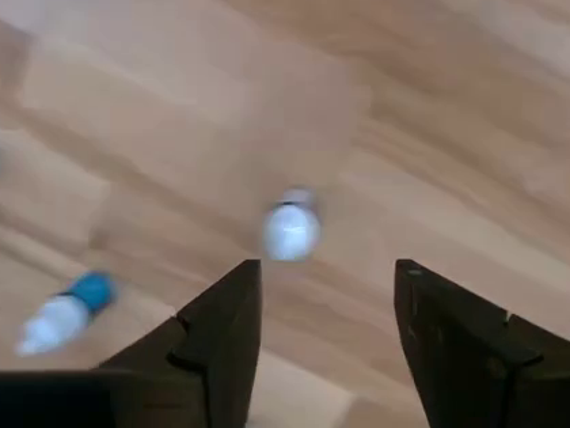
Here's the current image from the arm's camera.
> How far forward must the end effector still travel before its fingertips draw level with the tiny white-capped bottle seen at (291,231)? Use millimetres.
The forward distance from the fingertips along the tool axis to the tiny white-capped bottle seen at (291,231) is 40 millimetres.
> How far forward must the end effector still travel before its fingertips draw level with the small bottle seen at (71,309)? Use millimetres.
The forward distance from the fingertips along the tool axis to the small bottle seen at (71,309) is 56 millimetres.
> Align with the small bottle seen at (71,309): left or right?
In the photo, the small bottle seen at (71,309) is found to the left of the gripper.
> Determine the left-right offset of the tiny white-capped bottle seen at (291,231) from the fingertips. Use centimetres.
Compared with the fingertips, the tiny white-capped bottle seen at (291,231) sits off to the side by 1.0 centimetres to the left.
